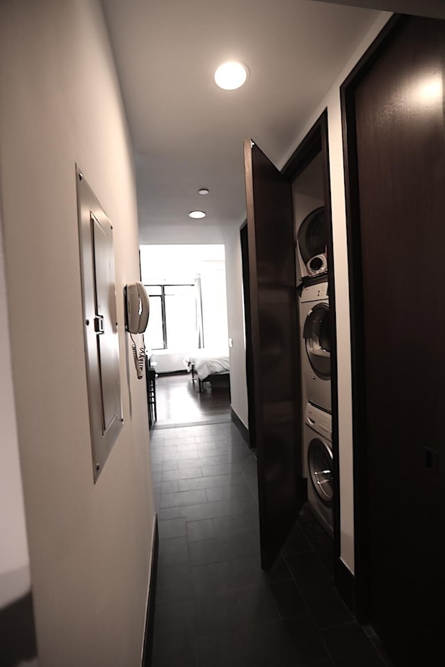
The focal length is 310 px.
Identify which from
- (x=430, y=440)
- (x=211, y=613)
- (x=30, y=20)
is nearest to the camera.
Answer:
(x=30, y=20)

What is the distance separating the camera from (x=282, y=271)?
81.8 inches

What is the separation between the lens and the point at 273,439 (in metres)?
1.86

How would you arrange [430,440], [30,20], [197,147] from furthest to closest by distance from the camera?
[197,147] > [430,440] > [30,20]

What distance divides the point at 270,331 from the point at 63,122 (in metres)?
1.42

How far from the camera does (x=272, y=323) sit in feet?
6.09

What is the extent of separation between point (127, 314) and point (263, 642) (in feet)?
5.30

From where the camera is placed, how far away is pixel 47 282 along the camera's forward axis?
0.49m

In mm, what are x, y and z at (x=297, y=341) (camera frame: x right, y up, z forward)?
(596, -63, 2441)

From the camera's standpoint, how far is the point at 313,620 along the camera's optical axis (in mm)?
1508

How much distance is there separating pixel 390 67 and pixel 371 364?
3.89 ft

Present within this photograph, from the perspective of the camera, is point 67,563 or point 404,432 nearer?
point 67,563

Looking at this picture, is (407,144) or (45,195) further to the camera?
(407,144)

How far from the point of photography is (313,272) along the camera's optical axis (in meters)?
2.18

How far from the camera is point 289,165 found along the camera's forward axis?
7.21 ft

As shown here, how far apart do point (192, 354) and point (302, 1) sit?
6912 millimetres

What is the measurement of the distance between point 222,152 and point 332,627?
2802mm

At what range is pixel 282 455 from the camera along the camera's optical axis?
6.58ft

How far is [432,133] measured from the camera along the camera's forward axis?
39.4 inches

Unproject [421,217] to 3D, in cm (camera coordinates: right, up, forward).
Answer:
(69, 40, 107)

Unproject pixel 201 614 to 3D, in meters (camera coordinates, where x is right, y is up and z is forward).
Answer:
(-0.10, -1.42, 1.56)

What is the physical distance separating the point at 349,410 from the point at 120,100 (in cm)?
185
